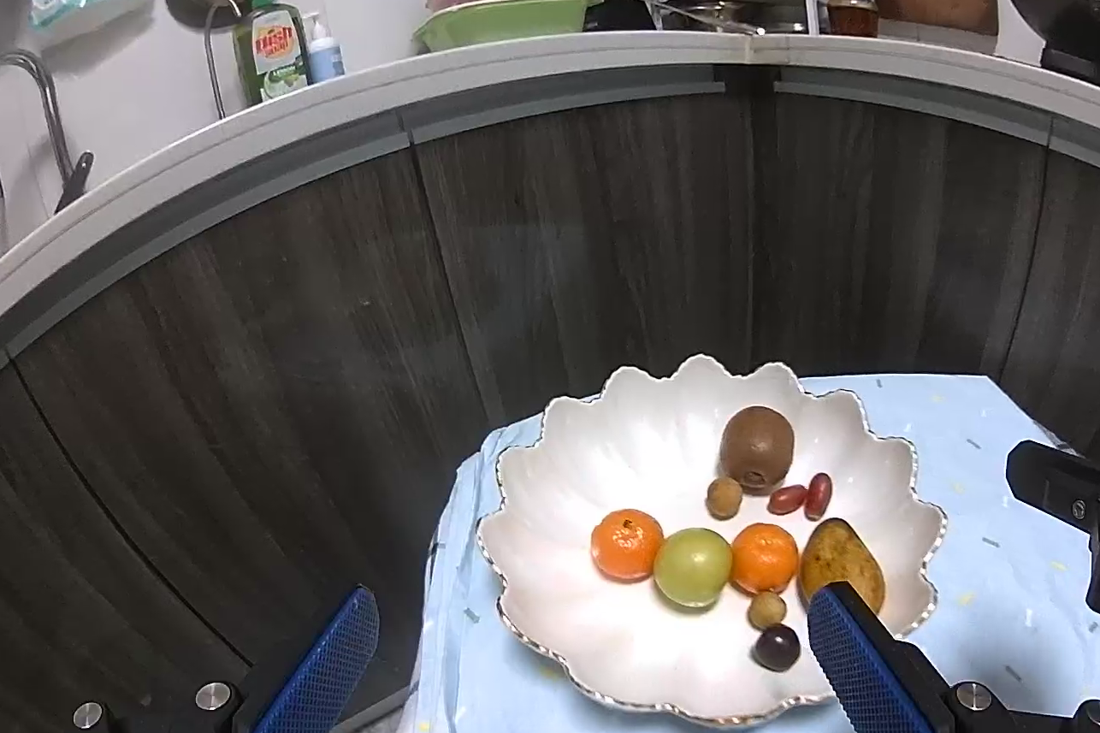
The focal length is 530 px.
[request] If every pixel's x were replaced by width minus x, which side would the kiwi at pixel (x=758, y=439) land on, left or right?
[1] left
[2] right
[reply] [1]
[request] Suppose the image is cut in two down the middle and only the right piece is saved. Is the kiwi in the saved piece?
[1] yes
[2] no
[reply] [1]
